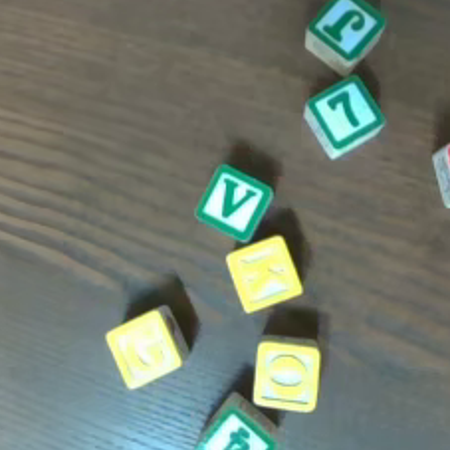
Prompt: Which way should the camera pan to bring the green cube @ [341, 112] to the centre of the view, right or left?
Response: Right.

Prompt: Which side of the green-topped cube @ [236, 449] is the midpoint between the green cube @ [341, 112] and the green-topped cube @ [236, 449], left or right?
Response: Right.

